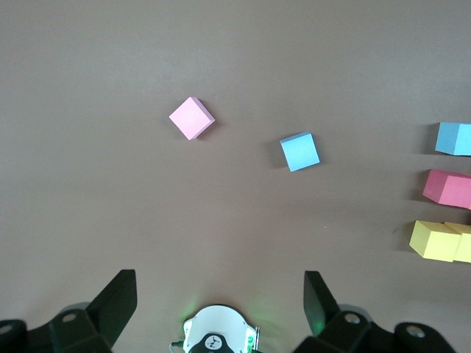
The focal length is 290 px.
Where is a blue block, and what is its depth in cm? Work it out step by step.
Position in the image: (298, 147)
Opposite edges: (295, 135), (305, 167)
Apparent span = sqrt((305 - 295)^2 + (167 - 135)^2) = 34 px
Physical span ≈ 6.5 cm
Distance from the camera = focal length * physical span / apparent span = 290 * 6.5 / 34 = 55.4 cm
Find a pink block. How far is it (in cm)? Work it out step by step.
Position in the image: (192, 118)
Opposite edges: (181, 105), (202, 130)
Apparent span = sqrt((202 - 181)^2 + (130 - 105)^2) = 33 px
Physical span ≈ 6.4 cm
Distance from the camera = focal length * physical span / apparent span = 290 * 6.4 / 33 = 56.2 cm
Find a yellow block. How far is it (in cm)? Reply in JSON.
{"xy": [436, 242], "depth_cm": 58.3}
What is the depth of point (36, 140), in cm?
66.7
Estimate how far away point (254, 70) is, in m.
0.59
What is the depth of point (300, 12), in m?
0.56
